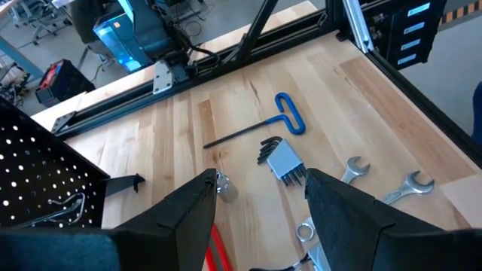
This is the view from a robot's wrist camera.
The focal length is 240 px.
Input: Please report the left/right offset of the blue handle @ [300, 120] from the gripper. Tell me briefly.
Output: 0.085 metres right, approximately.
Input: Please report the left/right offset of the small socket @ [224, 189] from the gripper. Tell me briefly.
Output: 0.036 metres left, approximately.
Input: how much further does the gripper need to advance to be level with the blue handle @ [300, 120]
Tell me briefly.
Output: Around 0.298 metres to go.
Input: How far does the TCP still need to travel forward to reach the level of the small socket @ [224, 189]? Tell me briefly.
Output: 0.206 metres more.
